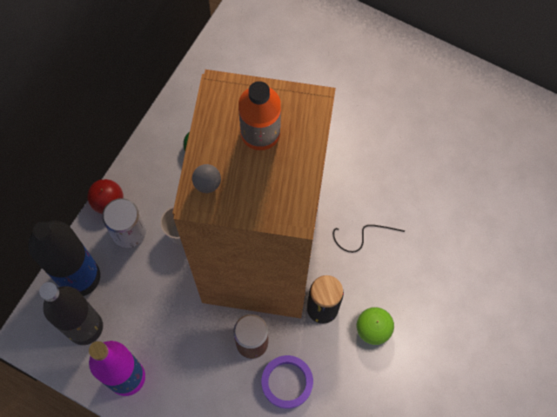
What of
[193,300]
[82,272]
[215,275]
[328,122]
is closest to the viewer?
[328,122]

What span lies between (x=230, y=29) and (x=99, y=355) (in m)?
0.887

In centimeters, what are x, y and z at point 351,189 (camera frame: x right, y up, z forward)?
(15.8, 4.1, 184.9)

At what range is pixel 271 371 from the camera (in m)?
1.712

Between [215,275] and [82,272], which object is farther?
[82,272]

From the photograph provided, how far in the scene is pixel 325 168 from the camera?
73.47 inches

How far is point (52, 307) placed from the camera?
1.517 metres

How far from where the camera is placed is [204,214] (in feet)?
4.134

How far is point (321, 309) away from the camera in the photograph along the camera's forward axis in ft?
5.344

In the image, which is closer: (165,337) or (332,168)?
(165,337)

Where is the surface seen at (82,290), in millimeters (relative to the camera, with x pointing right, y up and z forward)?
(-398, -167, 1728)

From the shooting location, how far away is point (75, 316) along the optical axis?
61.11 inches

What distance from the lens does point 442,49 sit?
77.48 inches

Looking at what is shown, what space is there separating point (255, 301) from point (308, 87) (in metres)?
0.510

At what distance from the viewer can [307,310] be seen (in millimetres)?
1737

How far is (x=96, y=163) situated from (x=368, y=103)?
0.762 m

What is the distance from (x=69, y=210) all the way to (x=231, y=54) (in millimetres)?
625
